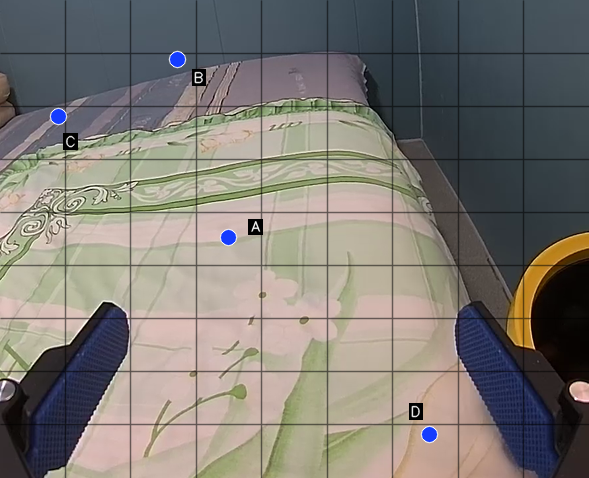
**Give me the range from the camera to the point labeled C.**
Somewhere near 1.49 m.

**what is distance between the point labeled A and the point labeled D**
I get 0.34 m.

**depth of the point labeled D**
It's roughly 0.26 m from the lens.

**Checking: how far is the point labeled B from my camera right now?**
Roughly 1.65 m from the viewpoint.

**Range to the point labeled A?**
Roughly 0.51 m from the viewpoint.

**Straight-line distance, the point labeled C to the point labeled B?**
Best guess: 0.60 m.

